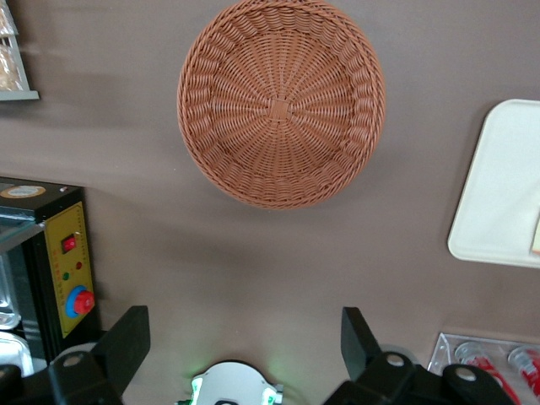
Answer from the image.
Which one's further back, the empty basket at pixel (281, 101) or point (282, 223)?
point (282, 223)
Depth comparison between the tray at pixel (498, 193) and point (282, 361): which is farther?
point (282, 361)
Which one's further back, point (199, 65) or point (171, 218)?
point (171, 218)
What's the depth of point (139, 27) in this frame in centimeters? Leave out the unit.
48.9
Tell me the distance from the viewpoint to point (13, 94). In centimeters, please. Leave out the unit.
50.3
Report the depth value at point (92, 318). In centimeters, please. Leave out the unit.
66.7
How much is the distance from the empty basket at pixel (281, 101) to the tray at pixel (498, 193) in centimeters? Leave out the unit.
38.2
